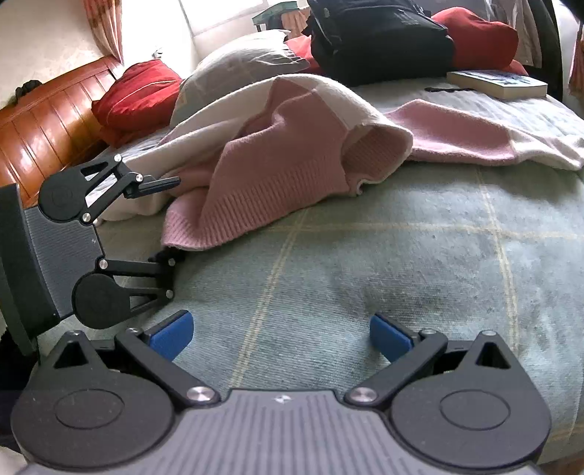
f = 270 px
### What's the distance to point (353, 198) from the camera position? (in m) A rough figure will do.
0.23 meters.

### What's the distance to point (253, 61) from the camera position? (in m) A rough figure will do.
0.65 meters.

### What's the distance to point (345, 131) from the camera position? (in m) A rough figure will do.
0.22 meters.

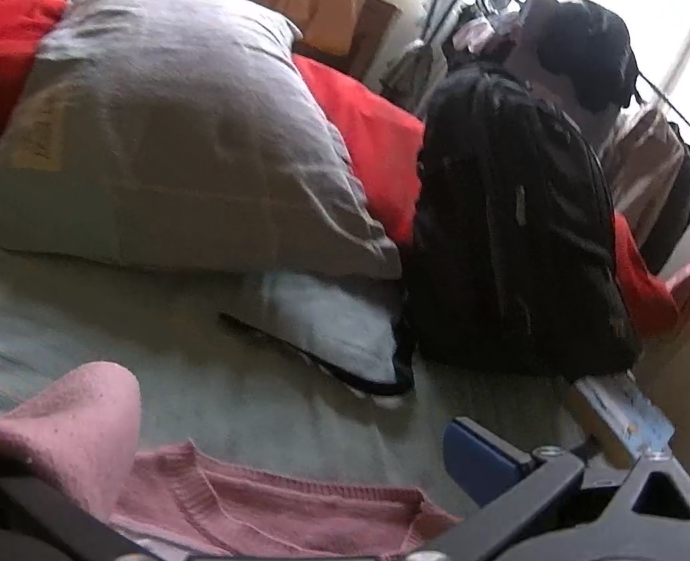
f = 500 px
### What's the distance to point (42, 86) from the camera position? (in m) A rough figure will do.
0.44 meters.

### What's the distance to point (118, 94) from the camera position? (in m) A rough figure will do.
0.44 meters.

### What's the distance to point (535, 312) from the camera position? (in m) A rough figure will do.
0.49 meters.

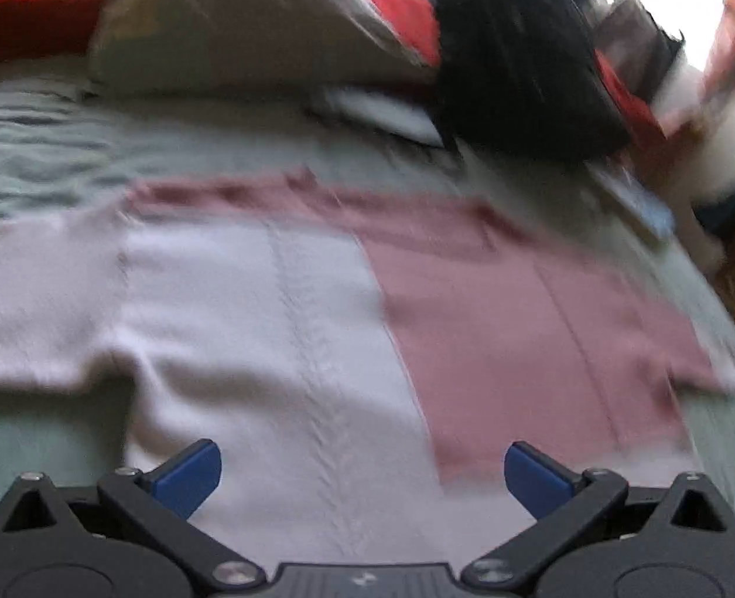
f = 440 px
### What's the distance to point (249, 121) from the camera position? (in m) A rough figure will do.
0.44 meters.

### What's the distance to point (183, 428) from the camera position? (in m) A rough figure will do.
0.18 meters.

### What's the distance to point (396, 275) from the camera position? (in m) A rough figure will do.
0.32 meters.

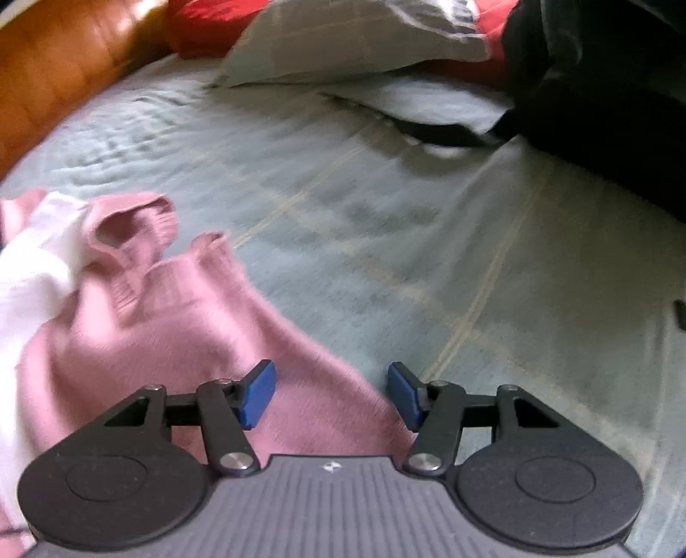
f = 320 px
### What's the distance to point (519, 333) from the camera position? (in m) A rough figure will do.
0.16 meters.

### What's the distance to point (473, 209) from the camera position? (in m) A rough figure will do.
0.22 meters.

### What's the distance to point (167, 524) from the camera position? (in m) A rough figure will do.
0.03 meters.

